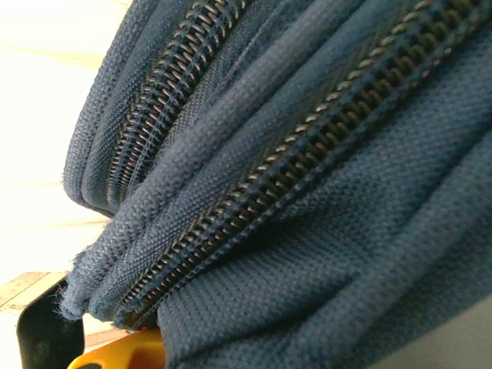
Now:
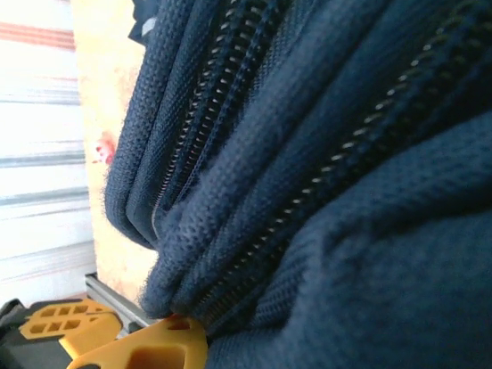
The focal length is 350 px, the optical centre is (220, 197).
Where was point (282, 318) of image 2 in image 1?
on the gripper
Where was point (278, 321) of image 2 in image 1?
on the gripper
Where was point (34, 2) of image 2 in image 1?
[94, 29]
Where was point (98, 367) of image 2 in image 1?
on the gripper
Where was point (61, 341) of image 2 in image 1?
out of view
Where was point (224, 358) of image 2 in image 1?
on the gripper
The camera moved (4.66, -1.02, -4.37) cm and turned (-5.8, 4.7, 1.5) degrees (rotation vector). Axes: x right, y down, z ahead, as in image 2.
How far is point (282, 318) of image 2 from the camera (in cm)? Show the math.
Same point in image 1: it moves with the camera, so can't triangulate
Depth by eye: about 6.0 cm
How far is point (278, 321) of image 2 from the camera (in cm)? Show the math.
Same point in image 1: it moves with the camera, so can't triangulate
Depth by eye: about 6.1 cm
